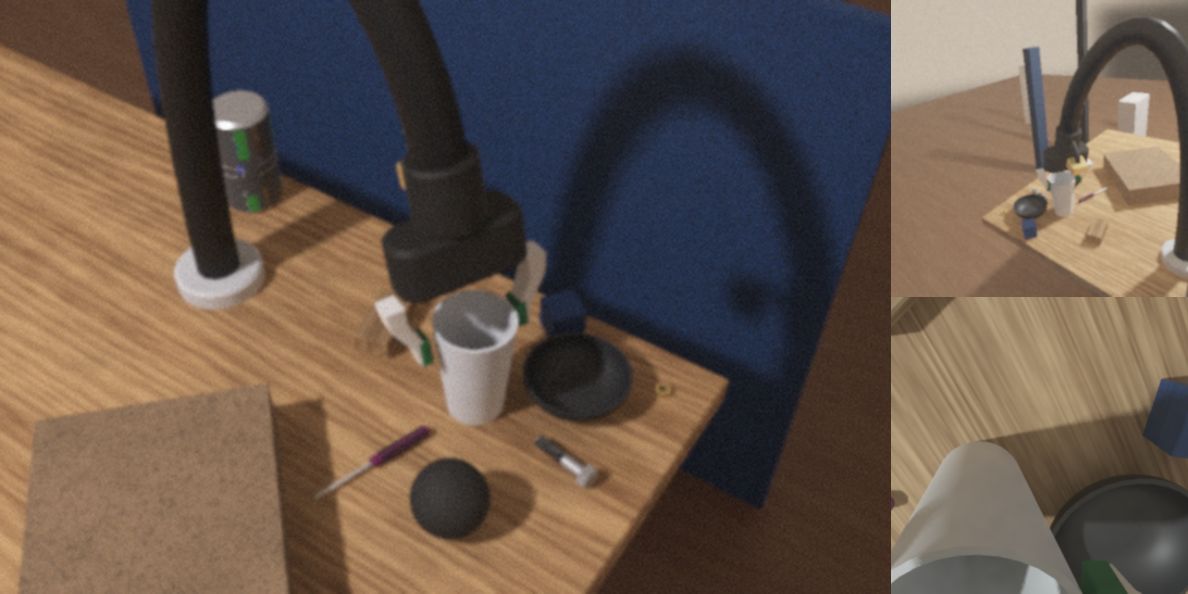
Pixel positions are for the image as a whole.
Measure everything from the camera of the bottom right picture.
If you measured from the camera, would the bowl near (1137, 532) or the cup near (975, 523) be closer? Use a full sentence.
Of the bowl near (1137, 532) and the cup near (975, 523), the one in front from the camera's view is the cup.
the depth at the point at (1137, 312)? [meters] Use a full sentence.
From the viewpoint of this photo, the point at (1137, 312) is 0.184 meters away.
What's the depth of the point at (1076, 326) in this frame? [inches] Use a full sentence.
The point at (1076, 326) sits 7.1 inches from the camera.
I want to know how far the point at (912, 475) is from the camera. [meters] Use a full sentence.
From the lens, the point at (912, 475) is about 0.196 meters away.
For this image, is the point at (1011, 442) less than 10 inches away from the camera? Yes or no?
yes
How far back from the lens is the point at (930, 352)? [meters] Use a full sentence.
From the lens, the point at (930, 352) is about 0.173 meters away.
